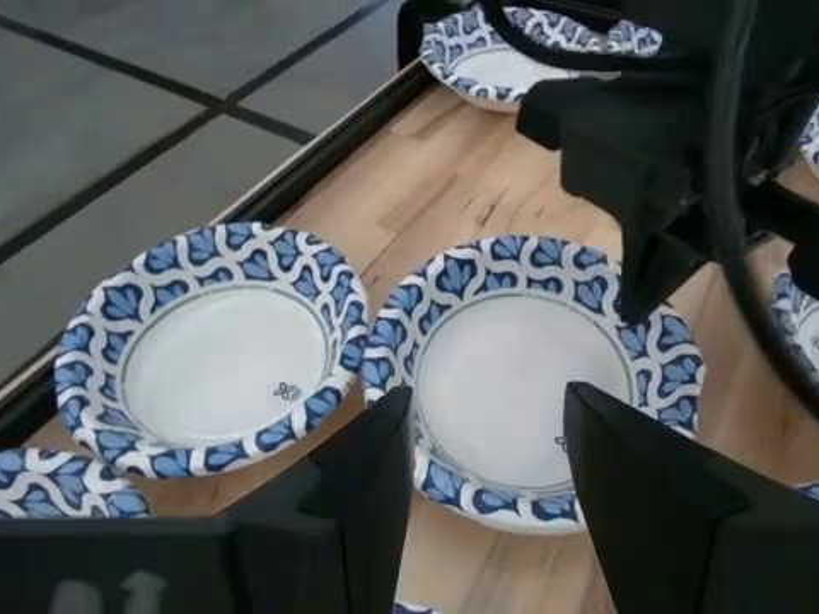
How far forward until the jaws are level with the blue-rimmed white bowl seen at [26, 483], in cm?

14.0 cm.

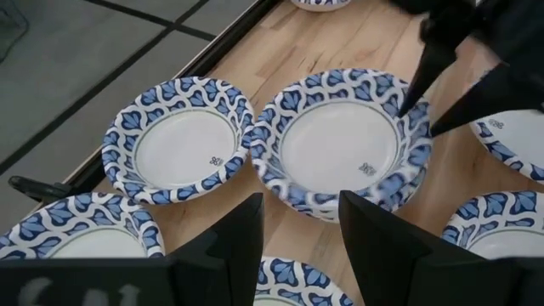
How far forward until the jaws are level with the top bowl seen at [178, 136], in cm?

26.3 cm.

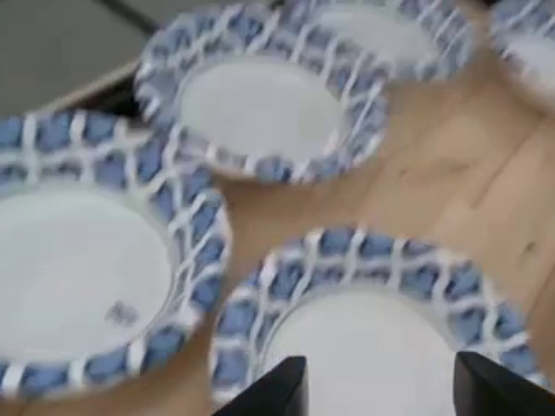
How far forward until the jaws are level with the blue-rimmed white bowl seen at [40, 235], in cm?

21.8 cm.

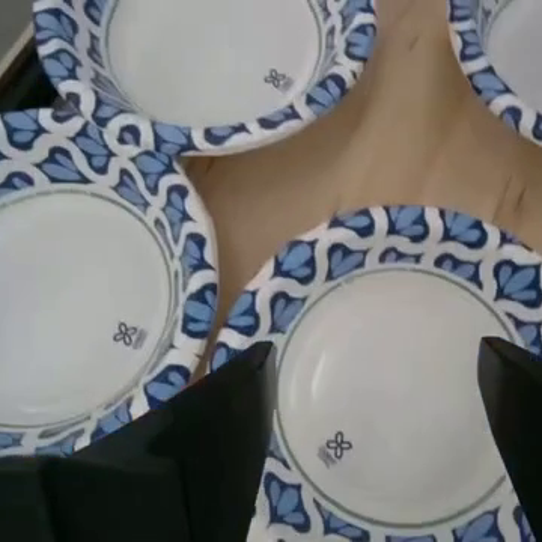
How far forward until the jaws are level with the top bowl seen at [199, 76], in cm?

23.0 cm.

